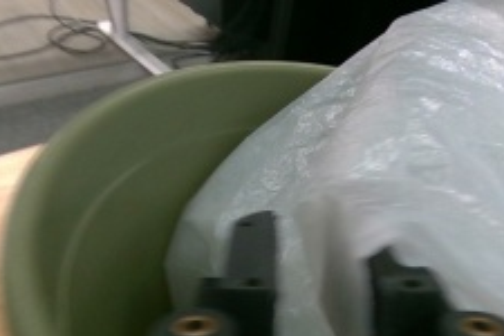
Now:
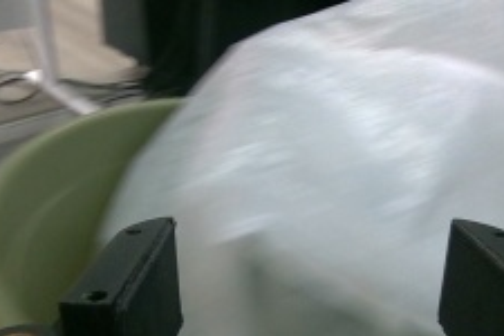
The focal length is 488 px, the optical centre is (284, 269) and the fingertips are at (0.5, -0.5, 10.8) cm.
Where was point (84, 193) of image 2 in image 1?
[161, 166]
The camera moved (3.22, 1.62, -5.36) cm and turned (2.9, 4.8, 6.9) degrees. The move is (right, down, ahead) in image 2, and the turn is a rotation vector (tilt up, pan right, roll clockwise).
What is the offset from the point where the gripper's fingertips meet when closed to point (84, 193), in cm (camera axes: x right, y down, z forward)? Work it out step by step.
Match in image 1: (161, 166)
Lens distortion: small
Without the rotation = (161, 166) rotated by (-2.9, -4.8, -6.9) degrees = (108, 207)
Parallax in x = 108 − 84 = 24 px
Pixels from centre = 108 − 284 = -176 px
Depth = (focal length × move right − pixels from centre × move ahead) / parallax = (488 × 3.22 − (-176) × (-5.36)) / 24 = (1571.36 − 943.36) / 24 = 628 / 24 = 26.2 cm
Right of the camera = (x − centre x) × depth / focal length = (84 − 284) × 26.2 / 488 = -10.7 cm
Down from the camera = (y − centre y) × depth / focal length = (193 − 269) × 26.2 / 488 = -4.1 cm
From the fingertips = (right, down, depth) − fingertips = (-10.7, -4.1, 26.2) − (0.5, -0.5, 10.8) = (-11.2, -3.6, 15.4) cm
Would the fingertips close on that exact spot? no
